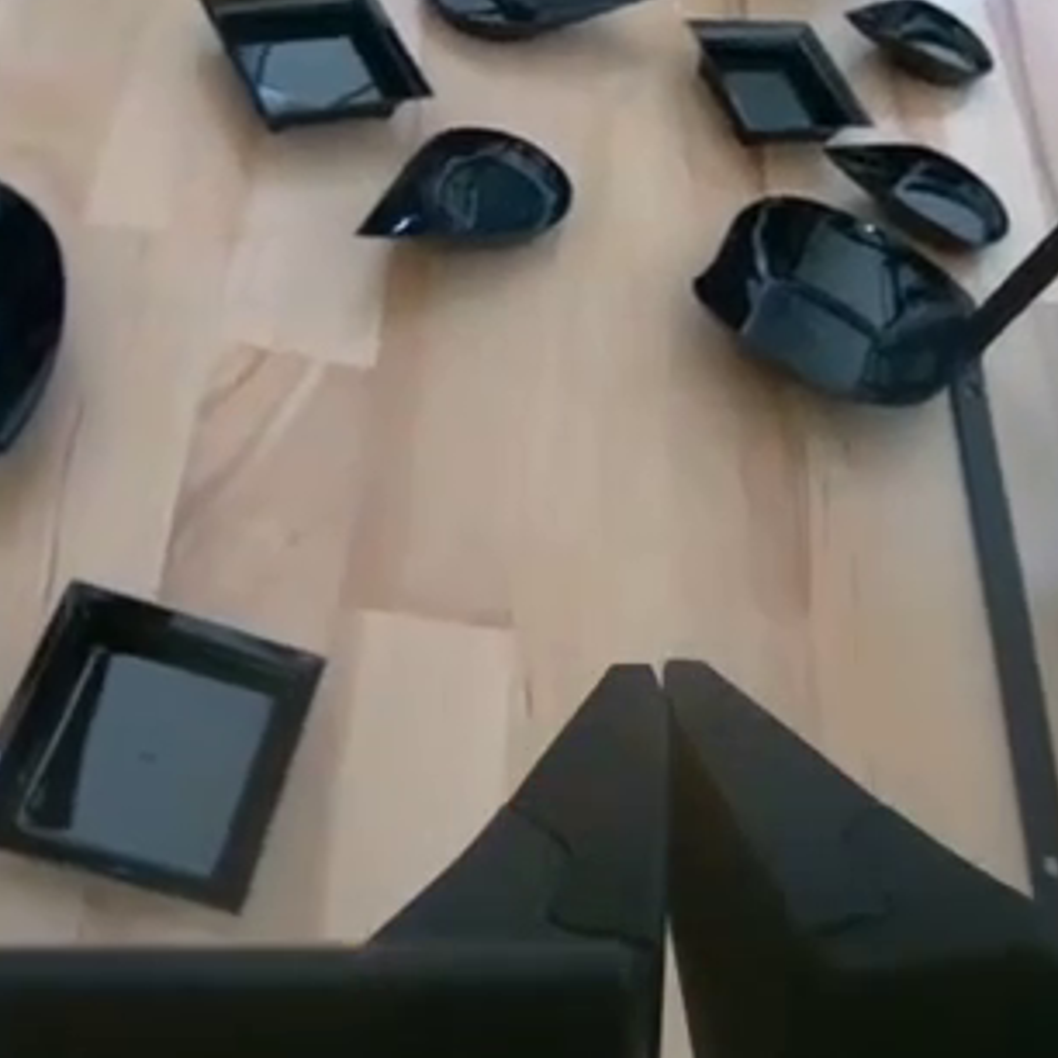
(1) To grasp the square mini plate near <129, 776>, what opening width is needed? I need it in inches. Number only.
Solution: 2.4
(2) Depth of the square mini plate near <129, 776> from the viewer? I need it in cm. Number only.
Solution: 25.3
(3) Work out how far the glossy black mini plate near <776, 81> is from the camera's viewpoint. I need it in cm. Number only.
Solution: 45.6
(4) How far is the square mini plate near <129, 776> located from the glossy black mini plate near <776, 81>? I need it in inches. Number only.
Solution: 14.3
